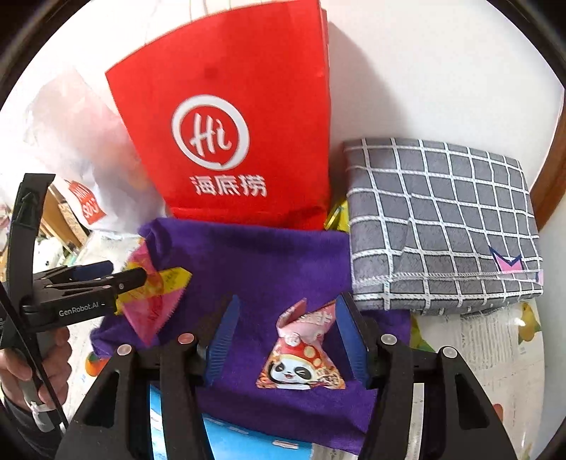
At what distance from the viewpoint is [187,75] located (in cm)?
13.4

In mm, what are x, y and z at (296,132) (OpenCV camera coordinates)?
(8, -95, 174)

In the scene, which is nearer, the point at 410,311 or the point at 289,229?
the point at 410,311

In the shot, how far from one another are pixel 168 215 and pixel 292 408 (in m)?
0.324

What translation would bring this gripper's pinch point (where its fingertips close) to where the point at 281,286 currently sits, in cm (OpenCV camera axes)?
(-0.8, 1.5, 11.4)

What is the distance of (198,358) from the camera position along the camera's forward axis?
65 mm

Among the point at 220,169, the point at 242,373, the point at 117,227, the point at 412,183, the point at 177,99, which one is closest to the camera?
the point at 177,99

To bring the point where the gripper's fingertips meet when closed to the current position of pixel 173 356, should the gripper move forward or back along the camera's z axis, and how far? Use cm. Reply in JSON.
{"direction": "back", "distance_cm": 6.8}

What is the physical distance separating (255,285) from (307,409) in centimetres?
14.8

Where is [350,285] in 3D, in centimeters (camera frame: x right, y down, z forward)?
(6.7, 4.7, 22.4)

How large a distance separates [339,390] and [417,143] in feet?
1.049

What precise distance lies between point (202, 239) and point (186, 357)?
23.8 cm

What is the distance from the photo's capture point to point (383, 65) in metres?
0.184

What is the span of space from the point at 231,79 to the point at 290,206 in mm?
149

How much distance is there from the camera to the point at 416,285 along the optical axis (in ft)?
0.574

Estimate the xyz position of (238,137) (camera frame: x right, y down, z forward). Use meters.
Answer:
(-0.046, -0.096, 0.183)

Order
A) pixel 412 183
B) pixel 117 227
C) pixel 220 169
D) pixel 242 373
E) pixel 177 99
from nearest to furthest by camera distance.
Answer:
pixel 177 99 < pixel 242 373 < pixel 220 169 < pixel 412 183 < pixel 117 227

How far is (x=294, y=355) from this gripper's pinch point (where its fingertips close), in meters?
0.052

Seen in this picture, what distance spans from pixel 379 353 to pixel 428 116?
30.9cm

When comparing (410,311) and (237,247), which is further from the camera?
(237,247)

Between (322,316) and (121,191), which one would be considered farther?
(121,191)

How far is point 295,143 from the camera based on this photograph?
0.600 feet

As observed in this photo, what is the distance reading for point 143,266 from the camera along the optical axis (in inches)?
8.31

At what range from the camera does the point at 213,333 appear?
77 millimetres

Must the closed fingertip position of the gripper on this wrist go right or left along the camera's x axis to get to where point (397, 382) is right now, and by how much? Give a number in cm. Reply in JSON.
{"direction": "right", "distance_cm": 3.4}

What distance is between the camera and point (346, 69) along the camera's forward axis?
0.658ft

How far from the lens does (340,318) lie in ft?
0.338
